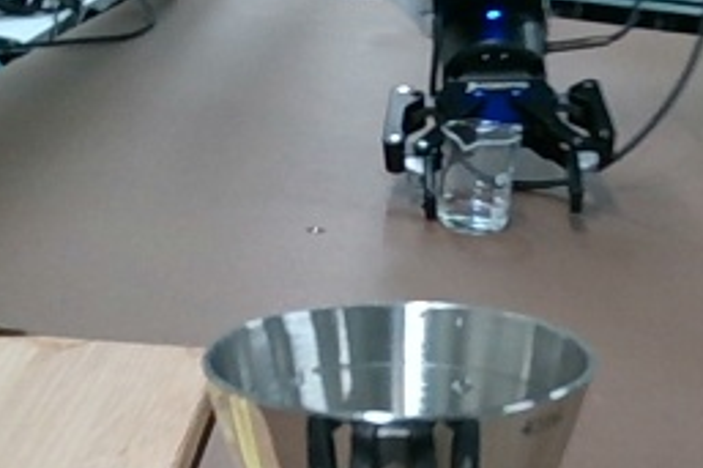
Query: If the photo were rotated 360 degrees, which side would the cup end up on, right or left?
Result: Right
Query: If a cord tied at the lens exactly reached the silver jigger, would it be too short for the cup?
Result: Yes
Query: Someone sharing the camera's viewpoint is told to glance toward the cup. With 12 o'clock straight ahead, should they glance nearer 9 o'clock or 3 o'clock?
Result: 3 o'clock
